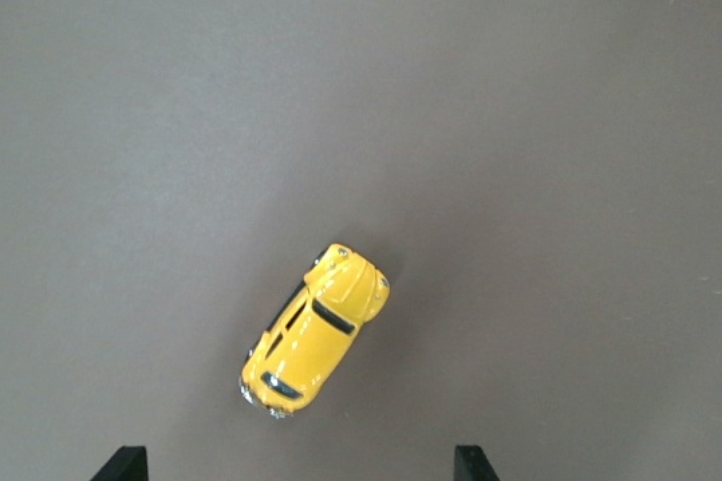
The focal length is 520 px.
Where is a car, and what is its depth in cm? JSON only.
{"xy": [340, 292], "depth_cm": 29.3}
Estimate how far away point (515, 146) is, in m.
0.325
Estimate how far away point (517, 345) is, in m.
0.341
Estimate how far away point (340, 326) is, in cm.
29.3
